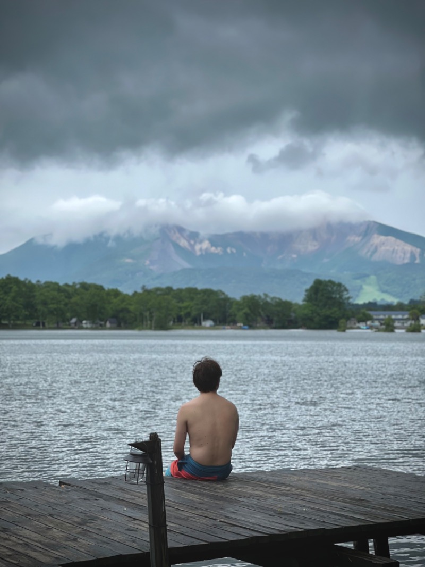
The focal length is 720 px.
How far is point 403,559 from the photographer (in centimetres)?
1121

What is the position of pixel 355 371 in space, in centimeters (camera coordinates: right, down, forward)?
(1242, 763, 6216)

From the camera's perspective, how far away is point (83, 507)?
8.59 meters

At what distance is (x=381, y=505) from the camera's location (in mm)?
8812

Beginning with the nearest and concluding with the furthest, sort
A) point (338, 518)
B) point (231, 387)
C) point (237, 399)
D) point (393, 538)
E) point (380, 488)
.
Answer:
point (338, 518), point (380, 488), point (393, 538), point (237, 399), point (231, 387)

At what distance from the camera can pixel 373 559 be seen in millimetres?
8141

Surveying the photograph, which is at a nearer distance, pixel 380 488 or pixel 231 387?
pixel 380 488

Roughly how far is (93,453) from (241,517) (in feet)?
43.6

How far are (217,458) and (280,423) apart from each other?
1816 centimetres

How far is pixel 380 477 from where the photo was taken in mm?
10688

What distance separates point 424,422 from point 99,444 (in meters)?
13.7

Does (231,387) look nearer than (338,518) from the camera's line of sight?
No

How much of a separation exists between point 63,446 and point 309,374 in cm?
3861

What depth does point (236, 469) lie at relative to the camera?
18094mm

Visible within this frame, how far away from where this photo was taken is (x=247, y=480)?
10305mm

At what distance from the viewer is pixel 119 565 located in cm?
706

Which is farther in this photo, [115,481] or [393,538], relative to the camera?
[393,538]

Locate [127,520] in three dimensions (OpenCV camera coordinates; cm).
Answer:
(-94, 264, 799)

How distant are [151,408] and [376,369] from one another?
37187mm

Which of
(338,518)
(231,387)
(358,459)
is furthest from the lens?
(231,387)

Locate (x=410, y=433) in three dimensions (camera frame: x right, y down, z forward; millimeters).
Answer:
(7008, 5315, 25375)

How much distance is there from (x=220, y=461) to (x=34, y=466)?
10.1 meters

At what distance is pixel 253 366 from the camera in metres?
67.1
